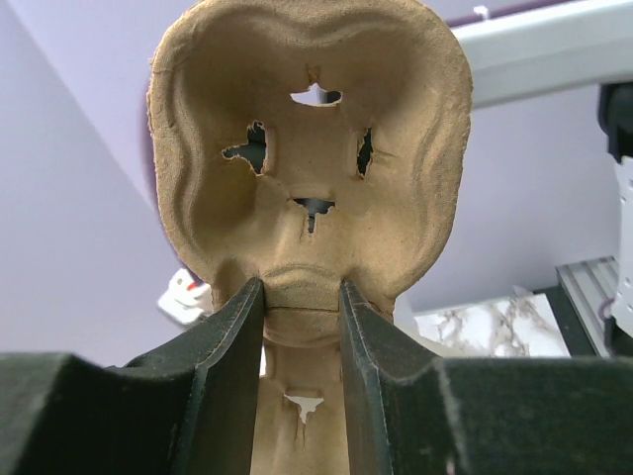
Q: Say whether the surface at (x=178, y=86) is located less than 29 centimetres from the camera that shot this. Format: JSON
A: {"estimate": true}
Q: What's the z-distance of the surface at (x=49, y=232) from the camera? Answer in cm. Format: JSON
A: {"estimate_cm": 62.9}
Q: How much more remote from the camera is the surface at (x=384, y=131) than the surface at (x=576, y=451)? Answer in cm. Format: JSON
A: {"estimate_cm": 12.2}
Q: I want to know how far the surface at (x=196, y=361) is from the camera. Answer in cm. Format: JSON
A: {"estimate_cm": 7.4}
Q: Depth to the surface at (x=570, y=193), please. Answer in cm. Format: JSON
A: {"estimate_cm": 63.8}
